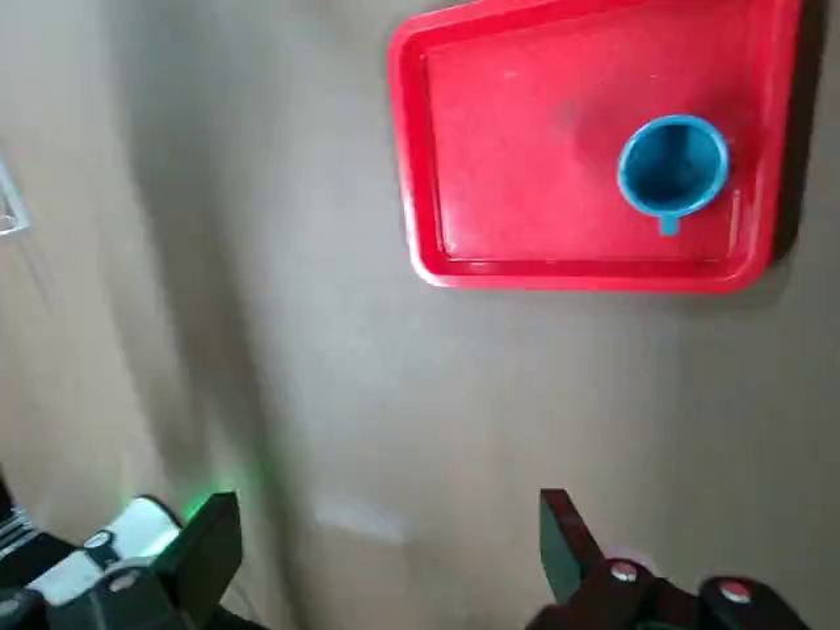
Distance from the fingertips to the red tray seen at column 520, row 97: 42.9 cm.
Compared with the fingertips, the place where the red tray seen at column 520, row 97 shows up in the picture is higher.
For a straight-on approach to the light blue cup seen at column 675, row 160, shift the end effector 22.7 cm right and 15.6 cm up.
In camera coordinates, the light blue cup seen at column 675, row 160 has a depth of 43.7 cm.
